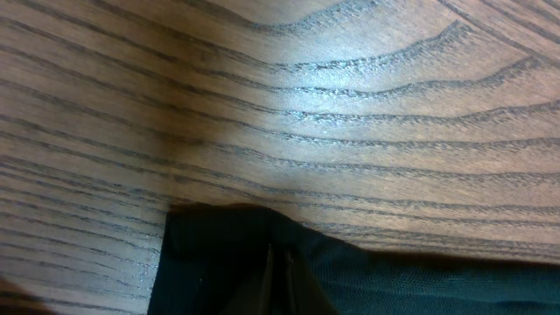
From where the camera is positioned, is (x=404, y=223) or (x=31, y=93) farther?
(x=404, y=223)

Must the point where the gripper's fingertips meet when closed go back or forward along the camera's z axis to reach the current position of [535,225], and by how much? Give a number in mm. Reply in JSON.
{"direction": "forward", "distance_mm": 22}

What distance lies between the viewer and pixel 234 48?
8.2 centimetres

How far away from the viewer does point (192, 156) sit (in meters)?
0.088

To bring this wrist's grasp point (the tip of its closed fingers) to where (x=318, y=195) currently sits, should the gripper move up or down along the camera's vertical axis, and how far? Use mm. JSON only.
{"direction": "up", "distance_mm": 21}

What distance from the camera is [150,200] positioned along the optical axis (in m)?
0.090

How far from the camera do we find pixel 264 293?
63mm

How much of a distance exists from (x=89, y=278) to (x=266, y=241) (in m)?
0.060

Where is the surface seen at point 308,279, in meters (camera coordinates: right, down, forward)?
(0.007, 0.029, 0.069)

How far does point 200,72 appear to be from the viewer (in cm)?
8.3

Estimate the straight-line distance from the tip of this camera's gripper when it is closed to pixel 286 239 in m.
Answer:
0.007

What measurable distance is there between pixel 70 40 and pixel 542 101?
15.4 cm

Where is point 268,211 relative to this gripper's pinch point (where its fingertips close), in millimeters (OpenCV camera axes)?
(-3, -16, 1)

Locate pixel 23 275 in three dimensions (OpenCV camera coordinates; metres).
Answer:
(-0.082, 0.037, 0.090)

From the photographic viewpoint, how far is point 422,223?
0.108m

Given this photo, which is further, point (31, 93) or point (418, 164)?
point (418, 164)

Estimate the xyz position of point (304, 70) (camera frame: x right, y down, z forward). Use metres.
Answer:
(0.007, -0.027, 0.087)

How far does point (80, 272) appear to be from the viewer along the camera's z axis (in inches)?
3.64

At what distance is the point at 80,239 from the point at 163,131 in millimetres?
44

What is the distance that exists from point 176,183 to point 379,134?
0.069 m

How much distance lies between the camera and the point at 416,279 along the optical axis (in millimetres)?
111

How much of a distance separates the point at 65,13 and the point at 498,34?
130mm

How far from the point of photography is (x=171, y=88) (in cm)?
8.2

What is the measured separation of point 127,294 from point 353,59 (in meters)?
0.109
